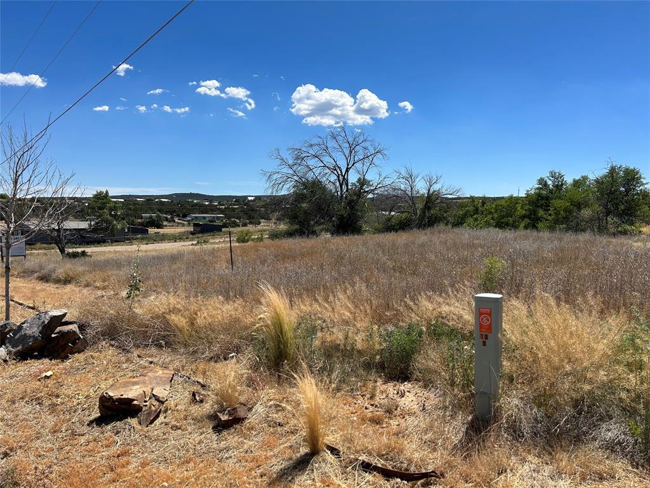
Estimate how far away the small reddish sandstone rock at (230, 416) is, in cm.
347.5
